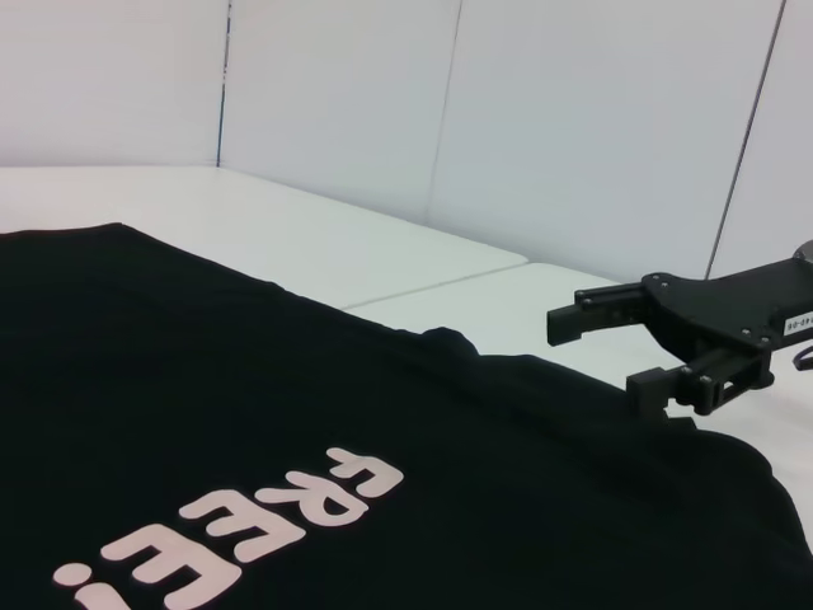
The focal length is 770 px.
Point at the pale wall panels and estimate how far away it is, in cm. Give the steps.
Position in the image: (572, 115)
Edge pixels: (450, 102), (738, 145)
Size in pixels = √((738 − 450)² + (145 − 102)²) = 291 px
True size ≈ 33.3 cm
Depth = focal length × true size ÷ size in pixels = 770 × 33.3 ÷ 291 = 88.1 cm
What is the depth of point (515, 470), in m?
0.400
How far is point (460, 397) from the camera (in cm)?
47.6
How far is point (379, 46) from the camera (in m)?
0.990
